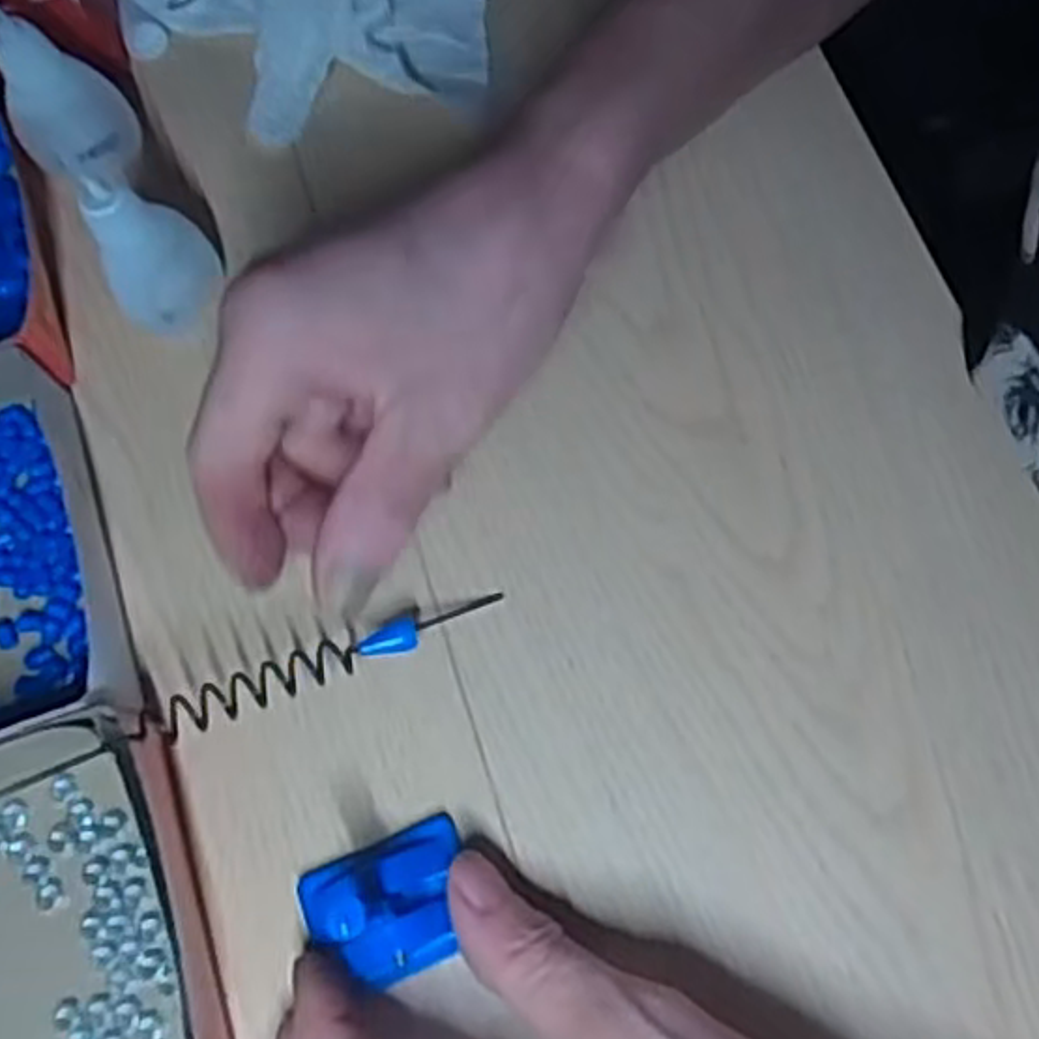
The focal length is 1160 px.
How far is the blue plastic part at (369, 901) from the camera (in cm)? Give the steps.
Opposite edges: (300, 917), (461, 845)
Real size ≈ 4.7 cm
Size in the image = √((461 - 300)² + (917 - 845)²) = 176 px
Depth = focal length · real size / size in the image = 1160 · 4.7 / 176 = 31.0 cm
